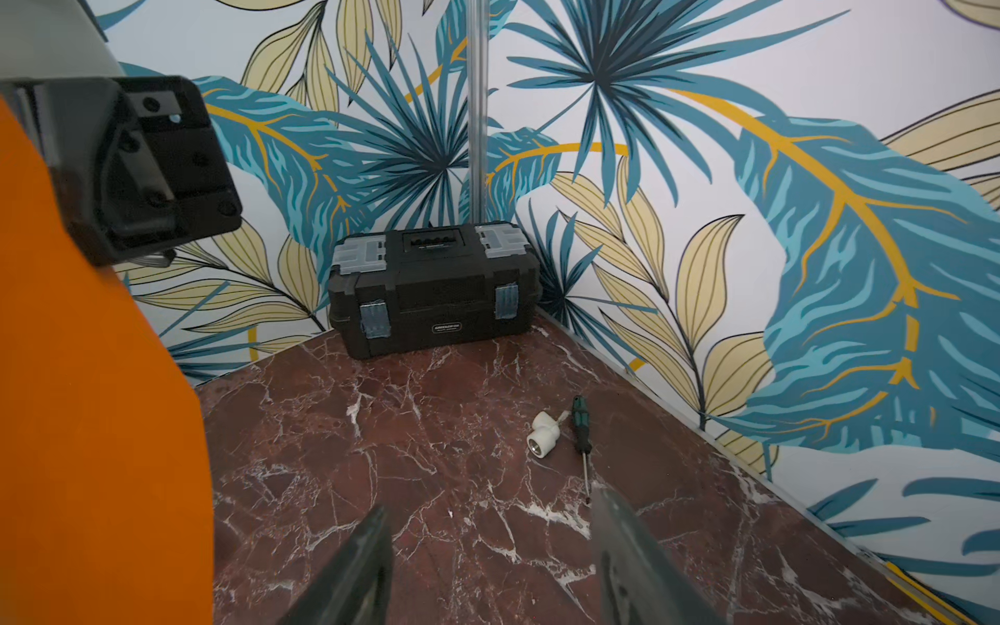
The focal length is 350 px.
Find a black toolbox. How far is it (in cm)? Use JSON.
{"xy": [428, 287], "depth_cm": 65.6}
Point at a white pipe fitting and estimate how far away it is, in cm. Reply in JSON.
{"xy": [543, 437], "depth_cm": 56.8}
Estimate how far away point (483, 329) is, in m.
0.754
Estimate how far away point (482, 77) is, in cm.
77.1
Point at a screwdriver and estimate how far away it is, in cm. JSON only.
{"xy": [581, 415], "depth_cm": 60.8}
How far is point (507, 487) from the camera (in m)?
0.539
